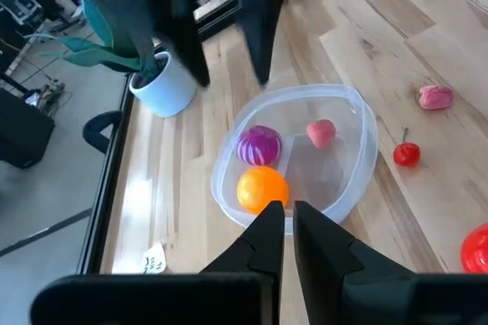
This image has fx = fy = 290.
### Where should a text box go to avoid covering the container near [327, 172], right or left? Answer in JSON.
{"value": "left"}

### If the red fruit near [407, 150] and the orange ball were swept leftward together in the camera's view, which of the orange ball or the red fruit near [407, 150] would be at the back, liable to be bumped from behind? Answer in JSON.
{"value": "the red fruit"}

### If this photo were cropped to just its right half, would most of the container near [327, 172] survive the crop? Answer in JSON.
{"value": "yes"}

### Of right or left, which half of the picture lacks the red fruit near [407, 150]? Answer in JSON.
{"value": "left"}

